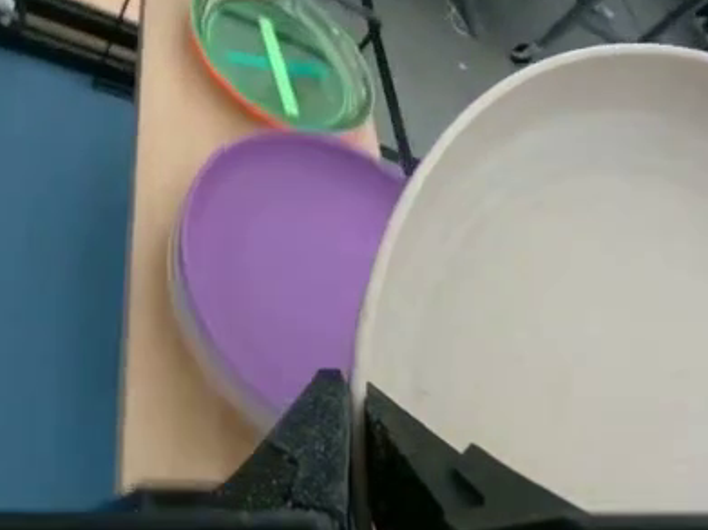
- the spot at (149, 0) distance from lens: 0.4 m
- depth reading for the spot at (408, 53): 2.8 m
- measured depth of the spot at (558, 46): 3.7 m
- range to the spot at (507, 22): 3.7 m
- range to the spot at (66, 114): 0.5 m
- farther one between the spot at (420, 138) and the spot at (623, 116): the spot at (420, 138)
